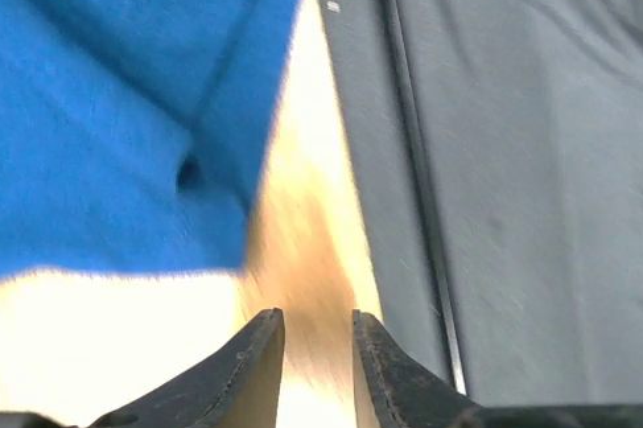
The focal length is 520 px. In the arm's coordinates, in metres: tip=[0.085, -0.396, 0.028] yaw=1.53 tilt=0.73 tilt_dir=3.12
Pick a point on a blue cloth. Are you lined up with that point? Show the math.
Blue cloth: at (97, 77)
Going straight down, the gripper lands at: (318, 308)
Gap right in the image ≈ -0.062 m
Gap up in the image ≈ 0.069 m
Image right, in the arm's axes = (cos(yaw), sin(yaw)) = (cos(1.53), sin(1.53)) = (0.041, 0.999)
Image up, in the arm's axes = (-sin(yaw), cos(yaw)) = (-0.999, 0.041)
Move = gap right · image right + gap up · image up = -0.062 · (0.041, 0.999) + 0.069 · (-0.999, 0.041) = (-0.071, -0.059) m
Goal = tip + move = (0.085, -0.396) + (-0.071, -0.059) = (0.014, -0.455) m
Length of the move = √((-0.071)² + (-0.059)²) = 0.092 m
Lined up (within 0.02 m)? 0.092 ≥ 0.02, so no
